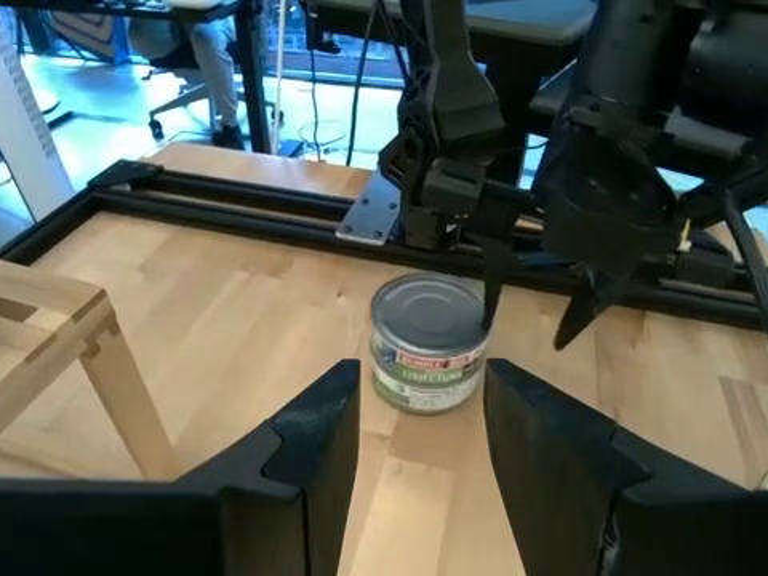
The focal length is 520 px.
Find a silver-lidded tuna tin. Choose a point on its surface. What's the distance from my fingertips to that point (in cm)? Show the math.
Where the fingertips would meet: at (423, 384), depth ≈ 11.0 cm
Silver-lidded tuna tin: at (429, 336), depth ≈ 33.2 cm
Forward = object depth - fingertip depth = 33.2 - 11.0 = 22.2 cm
Right of the fingertips ≈ 2.4 cm
Down from the fingertips ≈ 0.8 cm
Distance = √(forward² + right² + down²) = √(22.2² + 2.4² + 0.8²) = 22.3 cm
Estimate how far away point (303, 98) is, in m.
2.679
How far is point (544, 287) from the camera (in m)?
0.464
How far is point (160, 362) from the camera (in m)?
0.400
